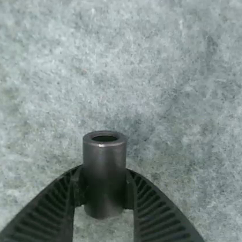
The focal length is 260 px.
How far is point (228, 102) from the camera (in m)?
0.151
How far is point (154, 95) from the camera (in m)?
0.143
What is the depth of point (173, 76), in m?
0.145
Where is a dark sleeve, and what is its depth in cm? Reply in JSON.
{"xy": [104, 162], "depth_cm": 10.9}
